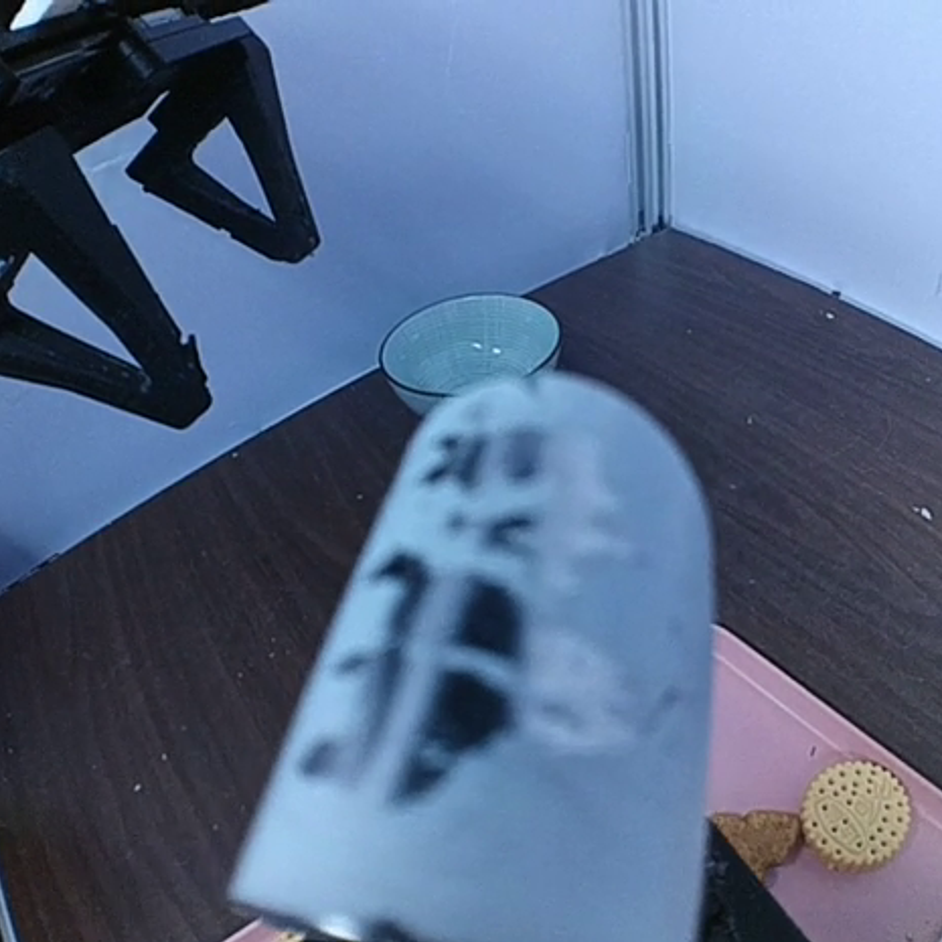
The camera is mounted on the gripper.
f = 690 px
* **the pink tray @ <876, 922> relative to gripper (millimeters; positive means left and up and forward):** [-130, -155, 60]
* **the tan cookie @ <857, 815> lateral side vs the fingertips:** right
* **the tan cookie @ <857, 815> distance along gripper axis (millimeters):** 98
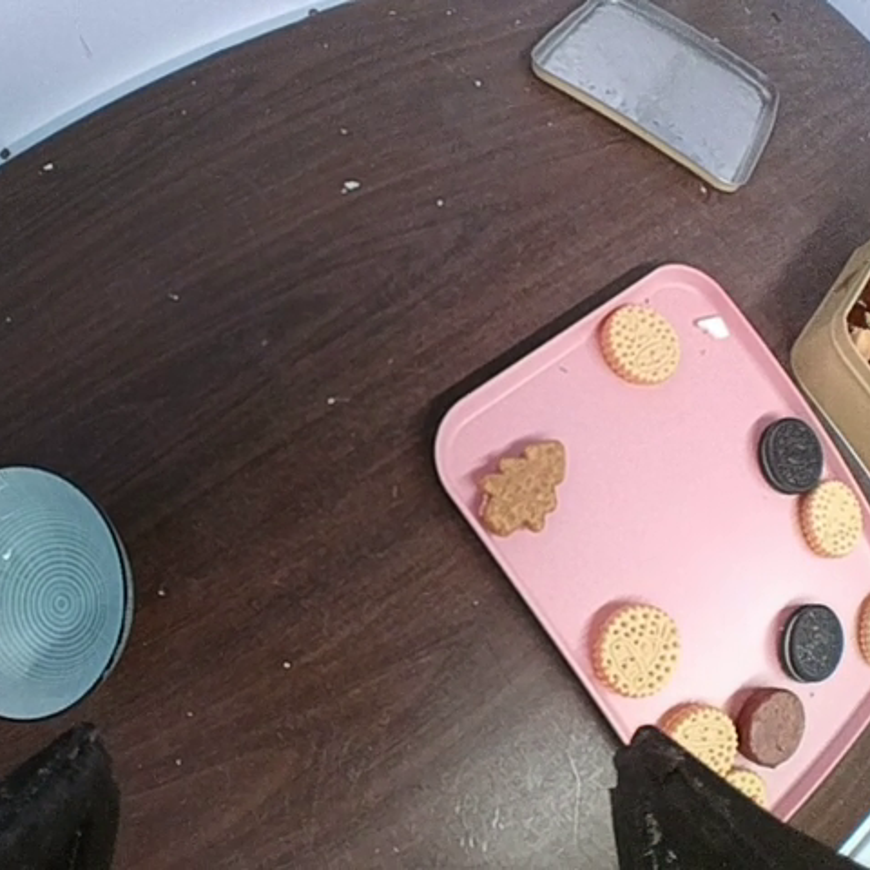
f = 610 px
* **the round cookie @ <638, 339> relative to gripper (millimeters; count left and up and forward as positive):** [-152, 16, 250]
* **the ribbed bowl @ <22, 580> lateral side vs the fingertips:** left
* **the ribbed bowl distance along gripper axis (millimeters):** 150
